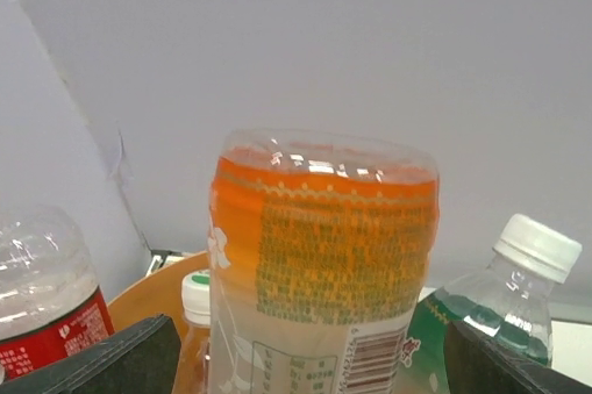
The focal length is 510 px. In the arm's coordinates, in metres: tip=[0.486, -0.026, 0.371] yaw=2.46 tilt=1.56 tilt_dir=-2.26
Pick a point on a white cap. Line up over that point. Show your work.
White cap: at (534, 246)
Going straight down, the gripper lands at: (308, 326)
Offset right in the picture ≈ 0.081 m
Offset up in the picture ≈ 0.043 m
Picture right, in the arm's axes = (cos(yaw), sin(yaw)) = (cos(2.46), sin(2.46)) = (-0.777, 0.630)
Picture up, in the arm's axes = (-sin(yaw), cos(yaw)) = (-0.630, -0.777)
Move = offset right × picture right + offset up × picture up = 0.081 × (-0.777, 0.630) + 0.043 × (-0.630, -0.777) = (-0.090, 0.018) m
Target = tip + move = (0.486, -0.026) + (-0.090, 0.018) = (0.396, -0.008) m
Length of the move = √((-0.090)² + 0.018²) = 0.092 m
Already lined up (within 0.02 m)? 0.092 ≥ 0.02, so no
